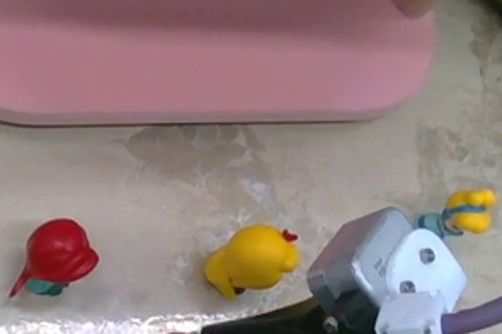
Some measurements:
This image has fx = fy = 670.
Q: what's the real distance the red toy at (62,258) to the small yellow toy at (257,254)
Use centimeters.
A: 10.8 cm
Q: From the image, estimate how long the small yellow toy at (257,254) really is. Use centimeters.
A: 5.4 cm
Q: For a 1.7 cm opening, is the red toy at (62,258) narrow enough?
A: no
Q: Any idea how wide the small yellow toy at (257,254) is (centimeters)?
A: 3.5 cm
